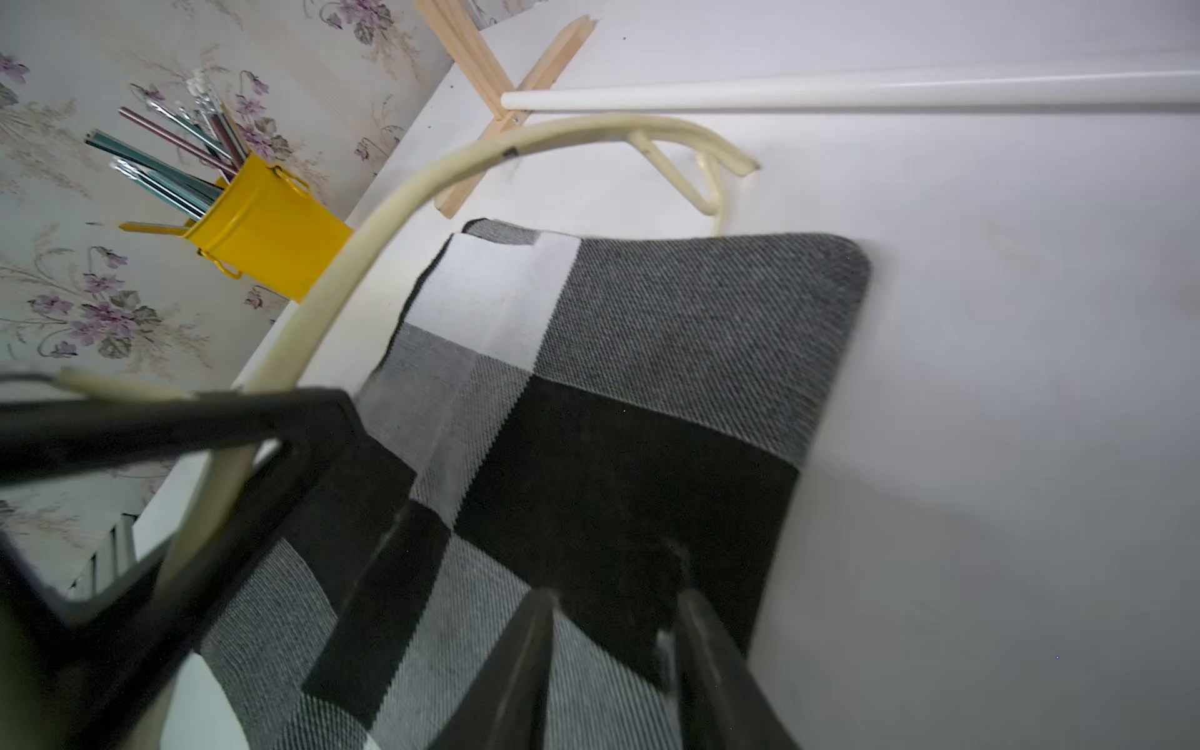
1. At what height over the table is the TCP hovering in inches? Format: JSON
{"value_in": 2.5}
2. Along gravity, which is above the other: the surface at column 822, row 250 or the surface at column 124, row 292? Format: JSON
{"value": "surface at column 124, row 292"}
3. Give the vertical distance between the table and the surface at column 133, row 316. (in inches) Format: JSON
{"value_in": 3.7}
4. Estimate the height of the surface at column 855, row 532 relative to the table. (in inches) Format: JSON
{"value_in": 0.0}
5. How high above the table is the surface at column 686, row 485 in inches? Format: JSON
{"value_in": 0.7}
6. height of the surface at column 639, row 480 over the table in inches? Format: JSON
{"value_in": 0.7}
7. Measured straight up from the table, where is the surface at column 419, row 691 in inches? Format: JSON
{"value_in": 0.7}
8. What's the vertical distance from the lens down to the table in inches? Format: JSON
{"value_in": 6.2}
